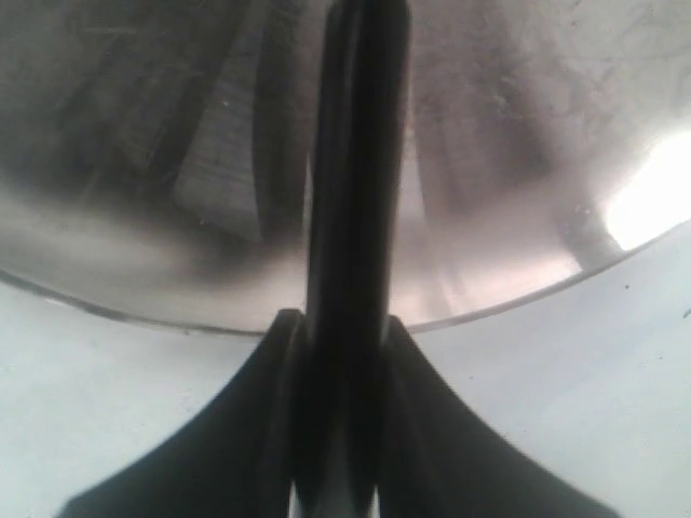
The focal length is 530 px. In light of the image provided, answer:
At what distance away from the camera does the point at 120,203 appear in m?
0.118

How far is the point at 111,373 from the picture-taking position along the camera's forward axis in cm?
13.6

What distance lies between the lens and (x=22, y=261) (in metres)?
0.119

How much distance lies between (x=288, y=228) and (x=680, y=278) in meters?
0.130

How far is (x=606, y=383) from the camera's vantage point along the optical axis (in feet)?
0.618

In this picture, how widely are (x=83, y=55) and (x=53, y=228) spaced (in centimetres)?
3.8

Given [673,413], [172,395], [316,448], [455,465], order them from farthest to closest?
[673,413] → [172,395] → [316,448] → [455,465]

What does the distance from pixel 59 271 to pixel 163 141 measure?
3.9 cm

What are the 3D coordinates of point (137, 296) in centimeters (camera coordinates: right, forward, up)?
(-5.0, 12.9, -1.5)

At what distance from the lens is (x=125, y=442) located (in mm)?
147

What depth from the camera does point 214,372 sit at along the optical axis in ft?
0.476

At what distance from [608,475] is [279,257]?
0.566 ft

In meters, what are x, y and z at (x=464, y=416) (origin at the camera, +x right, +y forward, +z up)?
(0.018, 0.081, -0.027)

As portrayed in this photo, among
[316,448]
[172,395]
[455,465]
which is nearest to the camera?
[455,465]

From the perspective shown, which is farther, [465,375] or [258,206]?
[465,375]

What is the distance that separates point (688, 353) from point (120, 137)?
0.197 m

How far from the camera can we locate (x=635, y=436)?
207 millimetres

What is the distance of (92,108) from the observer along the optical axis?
0.108 meters

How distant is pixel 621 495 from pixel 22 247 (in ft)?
0.786

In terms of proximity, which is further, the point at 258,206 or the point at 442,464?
the point at 258,206

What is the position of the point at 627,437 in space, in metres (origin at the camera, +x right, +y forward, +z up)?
(0.109, 0.206, -0.078)

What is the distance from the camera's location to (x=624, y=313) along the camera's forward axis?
175mm

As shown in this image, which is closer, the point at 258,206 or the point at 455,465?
the point at 455,465
